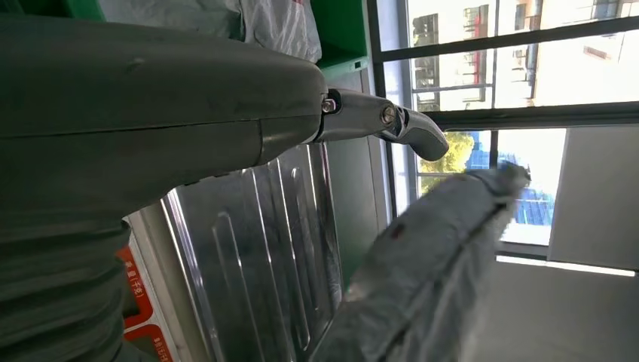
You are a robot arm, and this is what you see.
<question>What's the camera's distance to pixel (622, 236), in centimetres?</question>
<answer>238.7</answer>
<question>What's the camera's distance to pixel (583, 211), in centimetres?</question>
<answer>245.4</answer>
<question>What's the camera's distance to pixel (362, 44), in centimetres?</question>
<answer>42.4</answer>
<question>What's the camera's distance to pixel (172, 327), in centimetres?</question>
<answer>22.2</answer>
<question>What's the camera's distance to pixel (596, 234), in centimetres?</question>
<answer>246.2</answer>
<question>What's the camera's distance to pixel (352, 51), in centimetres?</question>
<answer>42.9</answer>
